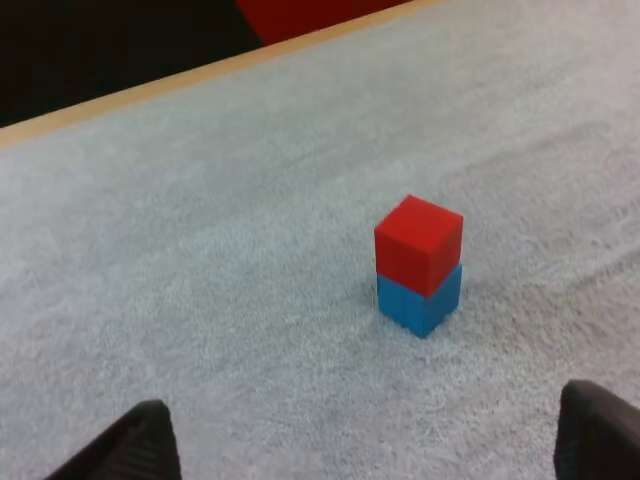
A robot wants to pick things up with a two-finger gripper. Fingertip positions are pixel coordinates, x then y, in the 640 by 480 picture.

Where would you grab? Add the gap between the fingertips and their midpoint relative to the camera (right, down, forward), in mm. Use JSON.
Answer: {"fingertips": [[361, 260], [476, 253]], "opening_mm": 73, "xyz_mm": [54, 4, 388]}

